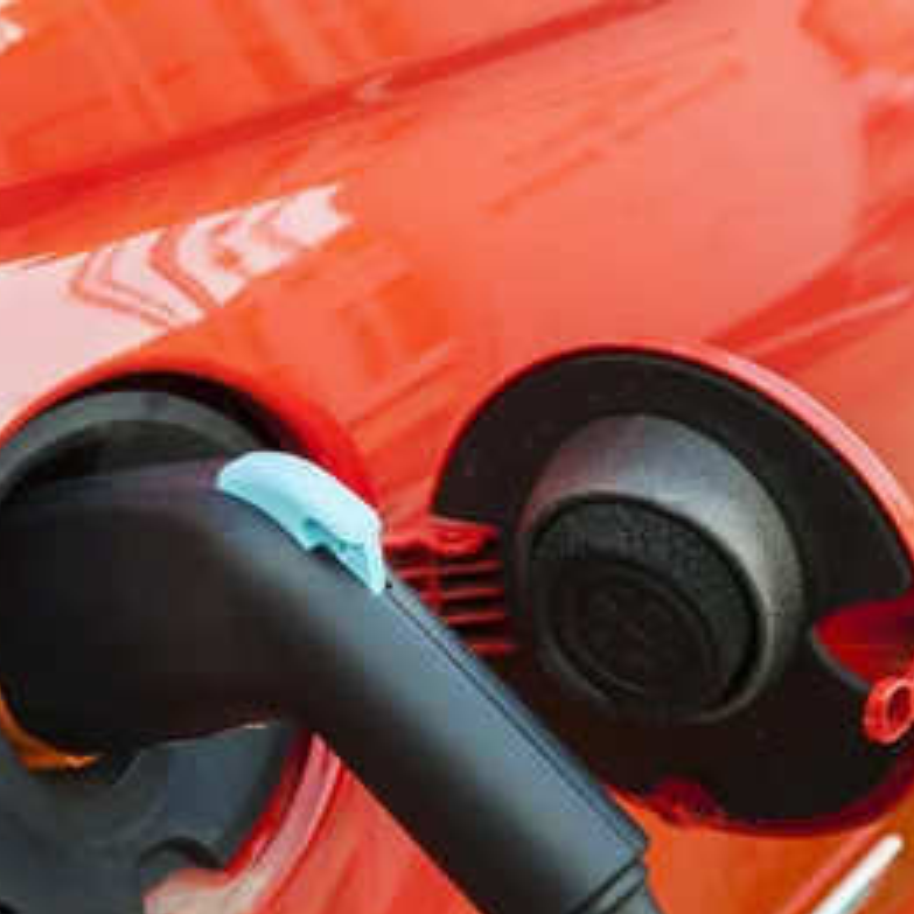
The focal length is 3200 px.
Between the blue tab on connector at (313, 509) and the chrome trim strip at (845, 901), what's the distance? Answer: Approximately 0.459 metres.
depth of the chrome trim strip Answer: Approximately 1.127 metres.
How far into the scene is the blue tab on connector, counting from the camera? Answer: Approximately 0.735 metres.
Which one is more in the foreground, the point at (180, 565) or the point at (884, 372)? Answer: The point at (180, 565).
Tell me the distance from the viewpoint to the point at (894, 541). Answer: Approximately 0.772 metres.
